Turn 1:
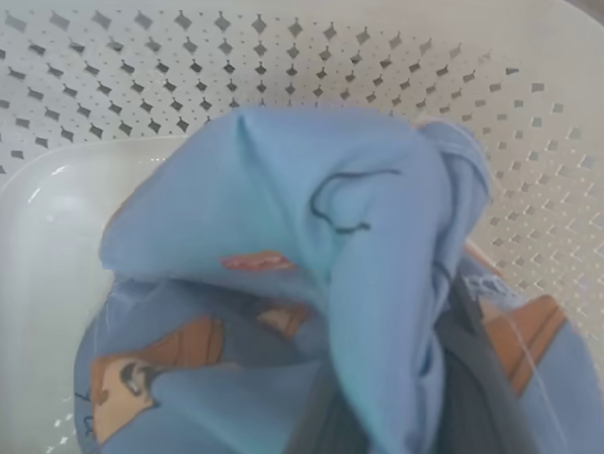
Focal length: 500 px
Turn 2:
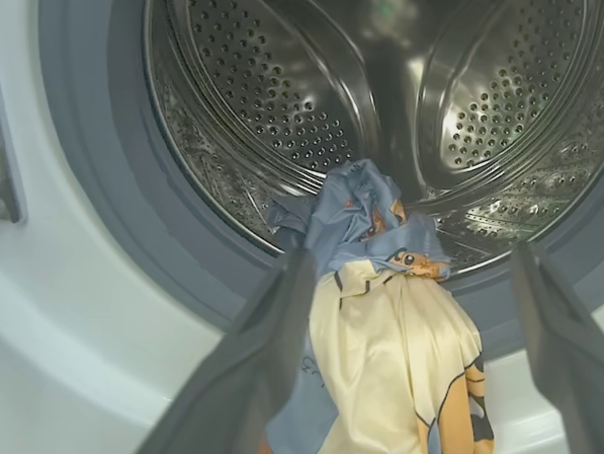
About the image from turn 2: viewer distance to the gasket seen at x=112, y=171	266 mm
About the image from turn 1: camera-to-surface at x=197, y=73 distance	221 mm
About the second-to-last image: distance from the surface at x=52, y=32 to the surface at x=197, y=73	51 mm
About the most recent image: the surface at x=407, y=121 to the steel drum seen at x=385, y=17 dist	125 mm
